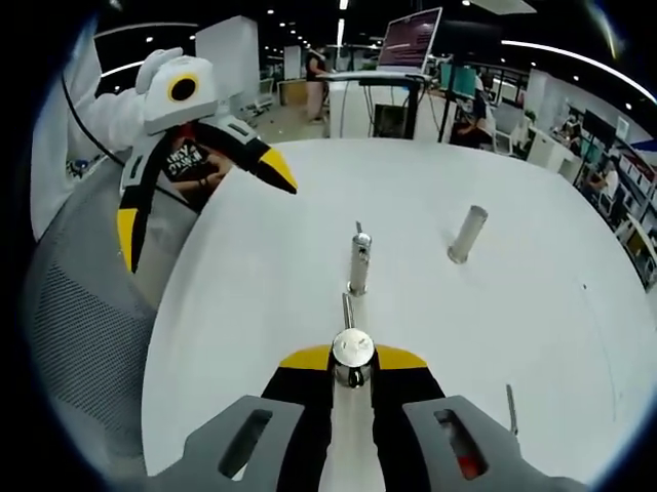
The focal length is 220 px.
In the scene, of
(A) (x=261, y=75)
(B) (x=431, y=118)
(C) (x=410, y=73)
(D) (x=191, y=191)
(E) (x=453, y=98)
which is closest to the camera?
(C) (x=410, y=73)

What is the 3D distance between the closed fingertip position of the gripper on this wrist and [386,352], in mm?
32

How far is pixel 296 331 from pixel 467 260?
0.646ft

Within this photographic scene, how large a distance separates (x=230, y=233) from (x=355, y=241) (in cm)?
18.3

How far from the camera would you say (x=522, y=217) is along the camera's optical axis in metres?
0.285

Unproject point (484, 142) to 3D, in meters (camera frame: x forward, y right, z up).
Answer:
(1.710, 1.477, 1.135)

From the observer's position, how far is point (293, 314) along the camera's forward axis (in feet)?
0.590

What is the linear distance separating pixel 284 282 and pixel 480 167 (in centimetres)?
49.3

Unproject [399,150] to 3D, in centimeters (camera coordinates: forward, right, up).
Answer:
(43.4, 12.7, 22.5)

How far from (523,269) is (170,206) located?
48.6 cm

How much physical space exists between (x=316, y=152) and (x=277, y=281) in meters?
0.318

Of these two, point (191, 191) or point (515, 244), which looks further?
point (191, 191)

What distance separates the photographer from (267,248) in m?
0.233

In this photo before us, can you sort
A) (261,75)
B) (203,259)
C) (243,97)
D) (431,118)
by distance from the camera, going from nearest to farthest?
(203,259)
(431,118)
(243,97)
(261,75)

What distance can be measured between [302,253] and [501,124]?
2.533 metres

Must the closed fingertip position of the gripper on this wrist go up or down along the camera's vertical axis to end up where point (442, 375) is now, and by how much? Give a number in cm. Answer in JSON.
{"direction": "down", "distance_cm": 3.7}

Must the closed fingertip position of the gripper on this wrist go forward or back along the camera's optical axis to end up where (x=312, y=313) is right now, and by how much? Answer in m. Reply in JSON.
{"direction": "forward", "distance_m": 0.055}

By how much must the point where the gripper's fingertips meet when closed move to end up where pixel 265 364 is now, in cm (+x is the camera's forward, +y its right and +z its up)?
(2.2, -6.5, -2.8)

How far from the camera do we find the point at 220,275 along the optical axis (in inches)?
8.10

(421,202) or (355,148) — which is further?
(355,148)

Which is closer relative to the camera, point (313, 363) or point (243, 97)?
point (313, 363)

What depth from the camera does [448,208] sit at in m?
0.288

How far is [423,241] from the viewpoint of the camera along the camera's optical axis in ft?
0.790

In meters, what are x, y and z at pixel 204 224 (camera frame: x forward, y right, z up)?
(0.262, -0.195, 0.037)

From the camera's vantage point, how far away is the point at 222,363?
0.144m

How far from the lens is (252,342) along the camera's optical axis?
0.159 m

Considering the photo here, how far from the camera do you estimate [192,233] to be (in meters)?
0.251
